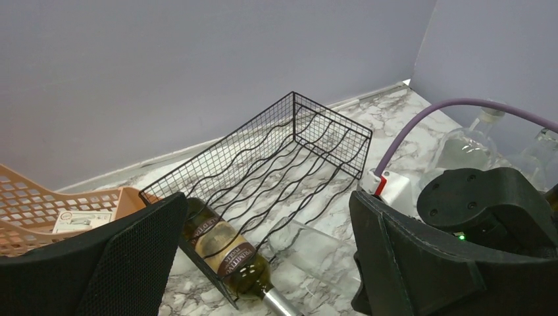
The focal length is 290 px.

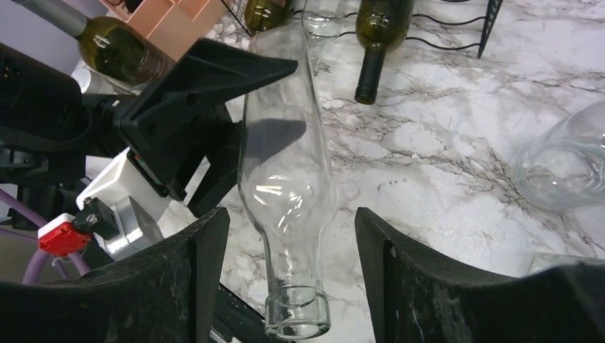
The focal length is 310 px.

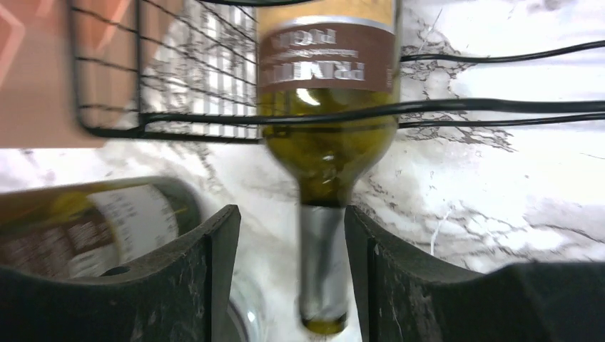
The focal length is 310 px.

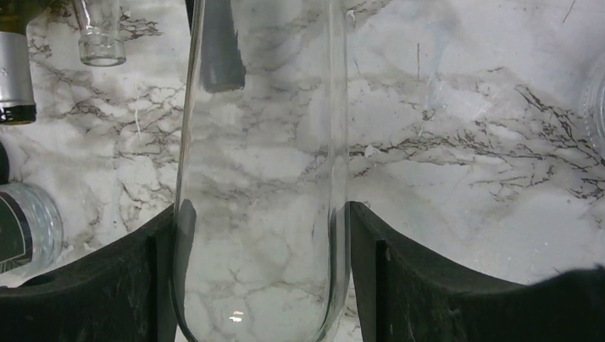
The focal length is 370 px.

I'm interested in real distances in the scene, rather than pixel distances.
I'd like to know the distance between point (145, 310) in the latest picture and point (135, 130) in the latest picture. About 24.3 centimeters apart.
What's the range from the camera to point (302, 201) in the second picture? Approximately 17.8 centimeters.
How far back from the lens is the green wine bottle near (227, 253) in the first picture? 43.3 centimeters from the camera.
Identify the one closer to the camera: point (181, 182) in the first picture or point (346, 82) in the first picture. It looks like point (181, 182) in the first picture is nearer.
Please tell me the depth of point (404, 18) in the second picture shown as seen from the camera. 41.1 centimeters, roughly.
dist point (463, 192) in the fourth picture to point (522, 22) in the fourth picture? Roughly 10.5 centimeters in a straight line.
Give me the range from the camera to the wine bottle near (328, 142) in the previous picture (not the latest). Around 14.0 centimeters.
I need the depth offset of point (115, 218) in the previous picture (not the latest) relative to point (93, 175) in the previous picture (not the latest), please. I'd say -10.4 centimeters.
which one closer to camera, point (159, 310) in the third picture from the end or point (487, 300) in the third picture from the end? Looks like point (487, 300) in the third picture from the end.
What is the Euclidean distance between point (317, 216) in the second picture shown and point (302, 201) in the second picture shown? It's about 1.2 centimeters.
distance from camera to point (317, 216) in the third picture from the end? Roughly 17.8 centimeters from the viewpoint.
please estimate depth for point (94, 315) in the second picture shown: Approximately 5.5 centimeters.
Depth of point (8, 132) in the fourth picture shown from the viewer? The depth is 35.0 centimeters.
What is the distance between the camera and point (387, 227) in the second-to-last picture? The depth is 20.6 centimeters.
